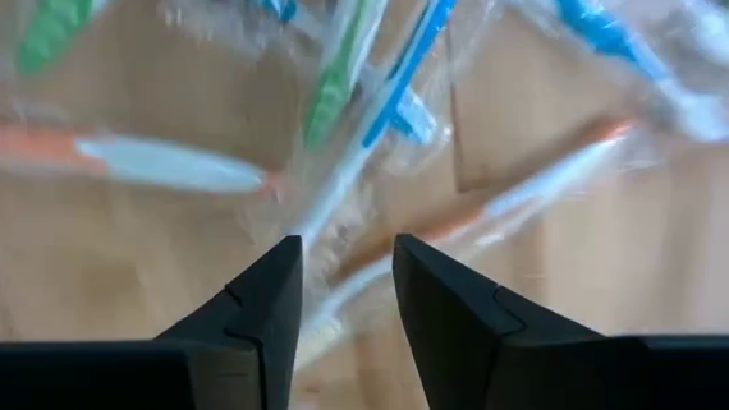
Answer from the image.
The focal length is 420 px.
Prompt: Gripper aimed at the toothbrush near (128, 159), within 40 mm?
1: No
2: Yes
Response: 1

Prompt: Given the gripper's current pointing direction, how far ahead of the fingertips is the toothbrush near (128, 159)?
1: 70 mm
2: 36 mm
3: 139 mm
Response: 2

